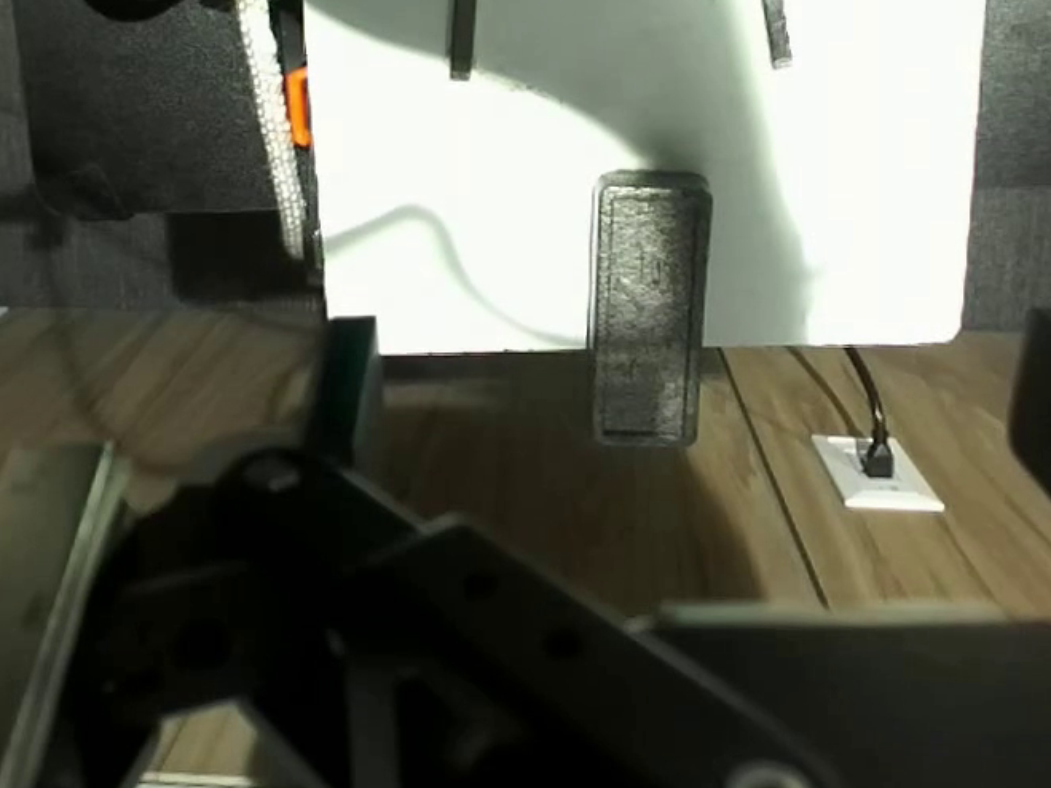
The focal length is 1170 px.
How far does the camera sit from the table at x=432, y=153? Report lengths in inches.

21.7 in

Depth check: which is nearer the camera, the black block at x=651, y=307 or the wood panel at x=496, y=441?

the black block

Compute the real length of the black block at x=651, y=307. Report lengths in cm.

13.2 cm

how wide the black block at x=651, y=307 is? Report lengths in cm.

5.4 cm

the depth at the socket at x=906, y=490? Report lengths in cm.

108.2 cm

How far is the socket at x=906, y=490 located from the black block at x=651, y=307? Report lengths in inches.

25.2 in

